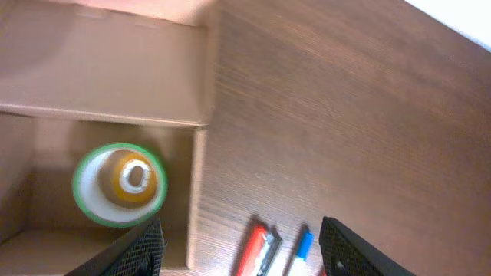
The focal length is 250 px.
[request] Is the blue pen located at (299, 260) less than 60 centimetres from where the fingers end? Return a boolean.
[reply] True
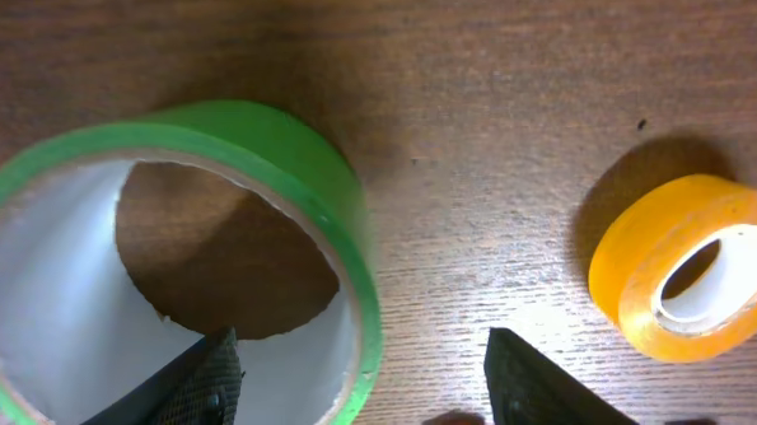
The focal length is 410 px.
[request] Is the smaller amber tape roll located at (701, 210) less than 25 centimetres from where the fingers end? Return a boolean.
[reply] True
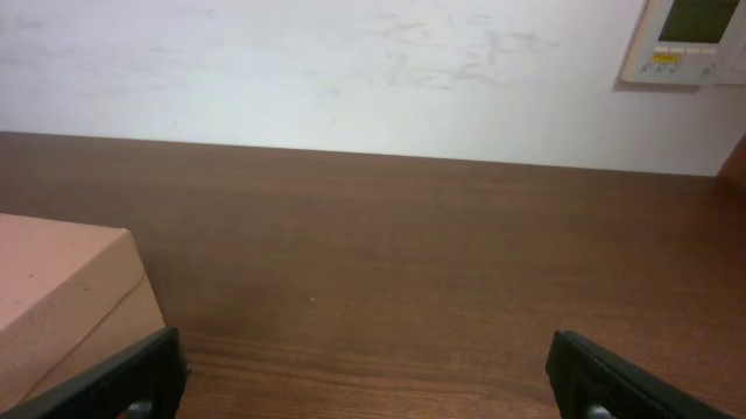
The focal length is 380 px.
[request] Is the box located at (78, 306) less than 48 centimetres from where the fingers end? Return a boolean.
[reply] True
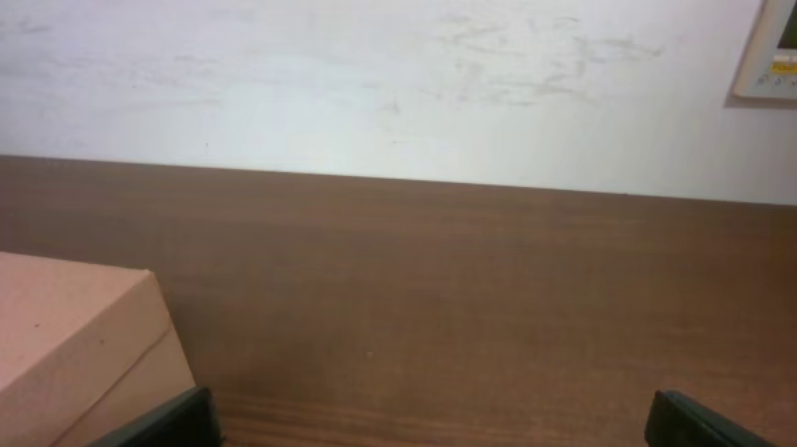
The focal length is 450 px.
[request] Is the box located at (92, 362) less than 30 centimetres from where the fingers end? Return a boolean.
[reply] True
